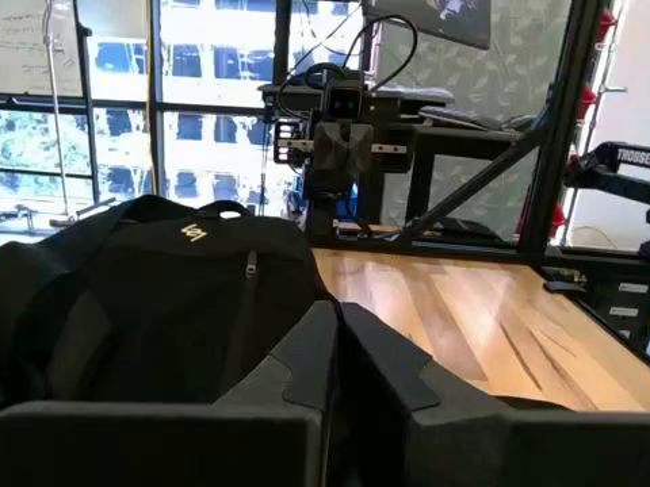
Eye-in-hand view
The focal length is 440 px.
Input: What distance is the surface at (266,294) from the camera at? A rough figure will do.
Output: Relative to the camera, the surface at (266,294) sits at a depth of 396mm.
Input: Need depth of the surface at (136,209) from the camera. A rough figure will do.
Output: From the viewpoint of this photo, the surface at (136,209) is 508mm away.
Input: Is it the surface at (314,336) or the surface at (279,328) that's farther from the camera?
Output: Between the surface at (314,336) and the surface at (279,328), the one lying at greater depth is the surface at (279,328).
